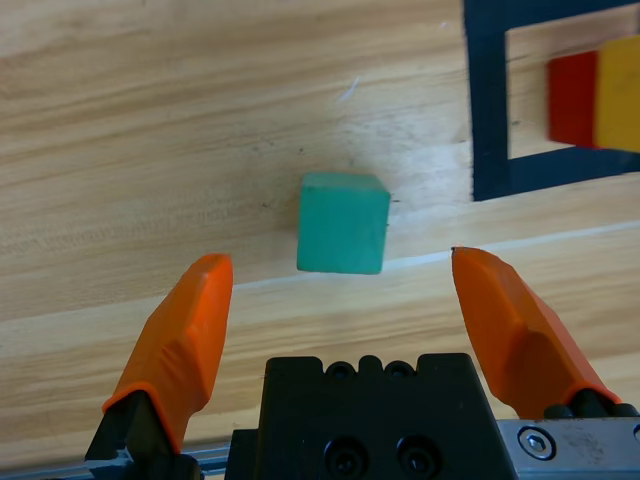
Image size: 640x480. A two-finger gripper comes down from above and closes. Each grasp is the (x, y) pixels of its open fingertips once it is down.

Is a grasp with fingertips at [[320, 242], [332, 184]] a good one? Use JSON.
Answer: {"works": false, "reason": "too_narrow"}

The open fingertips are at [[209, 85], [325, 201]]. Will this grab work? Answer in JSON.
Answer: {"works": false, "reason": "finger_hits_object"}

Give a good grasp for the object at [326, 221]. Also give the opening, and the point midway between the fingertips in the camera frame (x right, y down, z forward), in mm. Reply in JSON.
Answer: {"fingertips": [[279, 211], [398, 217]], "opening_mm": 63, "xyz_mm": [11, -15, 208]}

